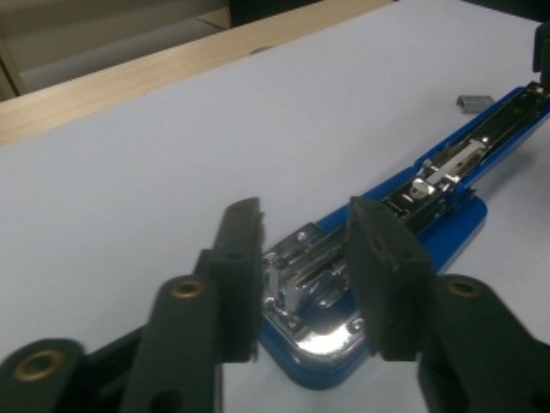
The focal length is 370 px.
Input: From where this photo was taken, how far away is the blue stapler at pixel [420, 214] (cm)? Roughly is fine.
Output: roughly 16 cm
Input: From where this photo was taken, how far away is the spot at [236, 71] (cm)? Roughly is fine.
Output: roughly 30 cm
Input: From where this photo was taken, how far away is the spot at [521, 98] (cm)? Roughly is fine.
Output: roughly 21 cm
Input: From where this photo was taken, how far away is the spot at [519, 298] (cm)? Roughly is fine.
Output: roughly 17 cm
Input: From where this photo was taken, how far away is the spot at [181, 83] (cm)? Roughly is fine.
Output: roughly 29 cm
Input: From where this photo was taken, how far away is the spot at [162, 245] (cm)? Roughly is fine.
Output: roughly 18 cm
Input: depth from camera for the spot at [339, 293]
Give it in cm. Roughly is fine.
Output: roughly 14 cm
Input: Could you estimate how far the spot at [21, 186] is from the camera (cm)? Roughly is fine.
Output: roughly 20 cm
